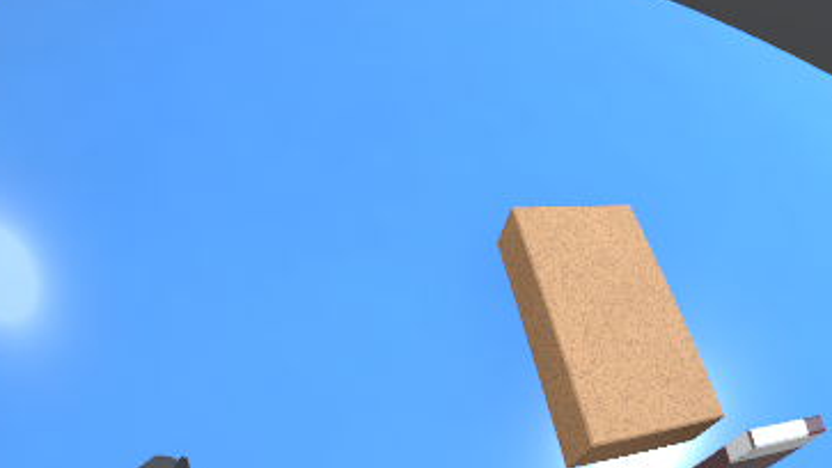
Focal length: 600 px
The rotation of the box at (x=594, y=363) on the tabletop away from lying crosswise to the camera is 80°.
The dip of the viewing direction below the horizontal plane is 49°.
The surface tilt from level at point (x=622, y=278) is 0°.
